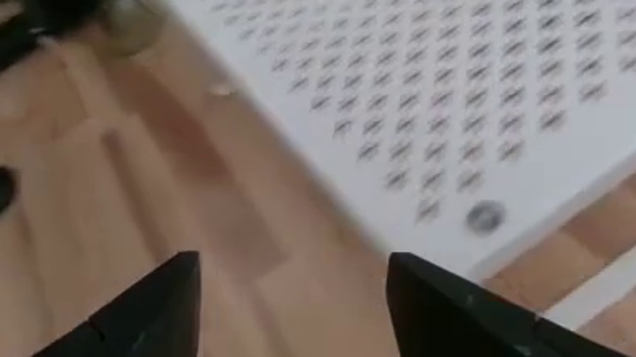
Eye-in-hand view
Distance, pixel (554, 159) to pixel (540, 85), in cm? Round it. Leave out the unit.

3

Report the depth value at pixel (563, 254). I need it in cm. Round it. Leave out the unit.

31

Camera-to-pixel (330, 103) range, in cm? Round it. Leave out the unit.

21

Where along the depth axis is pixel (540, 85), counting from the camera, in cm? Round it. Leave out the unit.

19

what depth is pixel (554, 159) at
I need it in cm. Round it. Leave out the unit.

17

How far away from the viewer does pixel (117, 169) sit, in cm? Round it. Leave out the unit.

45

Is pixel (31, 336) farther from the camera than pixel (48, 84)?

No.

